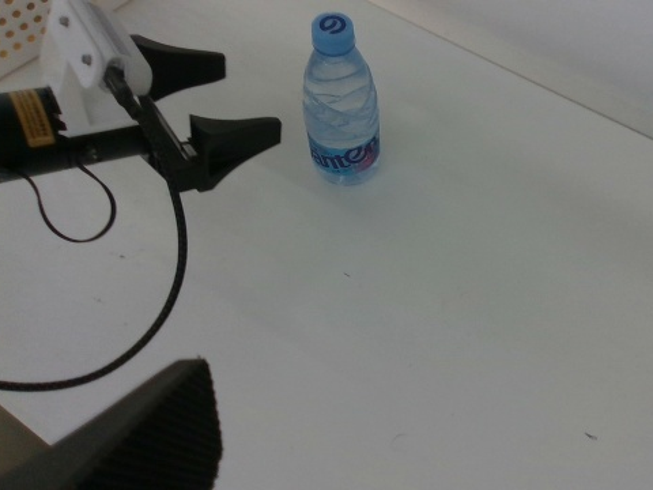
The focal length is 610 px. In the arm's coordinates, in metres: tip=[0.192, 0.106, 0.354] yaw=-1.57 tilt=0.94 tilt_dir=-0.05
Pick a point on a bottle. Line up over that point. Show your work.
Bottle: pixel (340, 100)
Where the gripper would land: below the picture
Offset right in the picture: about -0.053 m
Offset up in the picture: about 0.345 m
Picture right, in the arm's axes = (cos(yaw), sin(yaw)) = (cos(-1.57), sin(-1.57)) = (0.001, -1.000)
Picture up, in the arm's axes = (-sin(yaw), cos(yaw)) = (1.000, 0.001)
Move = offset right * picture right + offset up * picture up = -0.053 * (0.001, -1.000) + 0.345 * (1.000, 0.001) = (0.345, 0.053) m
Target = tip + move = (0.192, 0.106) + (0.345, 0.053) = (0.537, 0.159) m
Length of the move = sqrt(0.345^2 + 0.053^2) = 0.349 m
Lined up before the move (within 0.02 m)? 0.349 >= 0.02, so no
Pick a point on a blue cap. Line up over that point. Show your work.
Blue cap: pixel (331, 25)
Where the gripper would land: below the picture
Offset right in the picture: about -0.060 m
Offset up in the picture: about 0.364 m
Picture right, in the arm's axes = (cos(yaw), sin(yaw)) = (cos(-1.57), sin(-1.57)) = (0.001, -1.000)
Picture up, in the arm's axes = (-sin(yaw), cos(yaw)) = (1.000, 0.001)
Move = offset right * picture right + offset up * picture up = -0.060 * (0.001, -1.000) + 0.364 * (1.000, 0.001) = (0.364, 0.060) m
Target = tip + move = (0.192, 0.106) + (0.364, 0.060) = (0.556, 0.166) m
Length of the move = sqrt(0.364^2 + 0.060^2) = 0.369 m
Lined up before the move (within 0.02 m)? 0.369 >= 0.02, so no
